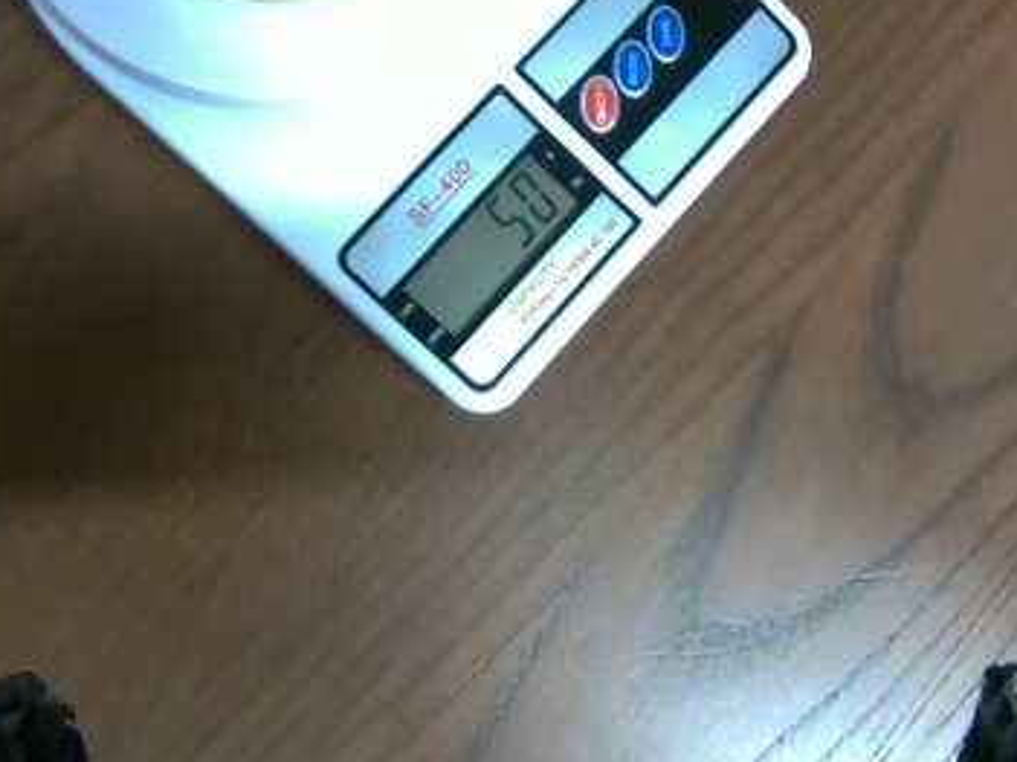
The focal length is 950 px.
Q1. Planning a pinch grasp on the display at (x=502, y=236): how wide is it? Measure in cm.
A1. 2.0 centimetres

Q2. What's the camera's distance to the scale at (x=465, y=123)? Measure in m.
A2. 0.260 metres

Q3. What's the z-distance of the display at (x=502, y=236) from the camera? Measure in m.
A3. 0.261 metres

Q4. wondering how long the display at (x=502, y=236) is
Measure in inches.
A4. 2.0 inches

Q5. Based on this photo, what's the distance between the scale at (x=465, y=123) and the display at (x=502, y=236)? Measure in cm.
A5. 3.3 centimetres

